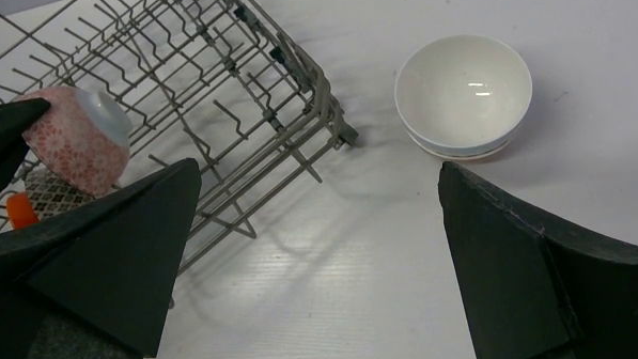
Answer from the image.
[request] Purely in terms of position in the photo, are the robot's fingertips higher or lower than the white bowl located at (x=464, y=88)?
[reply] lower
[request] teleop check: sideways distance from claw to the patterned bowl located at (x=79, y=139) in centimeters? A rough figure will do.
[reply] left: 21
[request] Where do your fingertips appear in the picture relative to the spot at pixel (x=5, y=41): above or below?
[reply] below
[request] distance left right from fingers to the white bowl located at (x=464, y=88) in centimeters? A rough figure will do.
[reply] right: 14
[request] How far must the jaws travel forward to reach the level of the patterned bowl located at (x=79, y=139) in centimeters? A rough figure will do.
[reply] 13
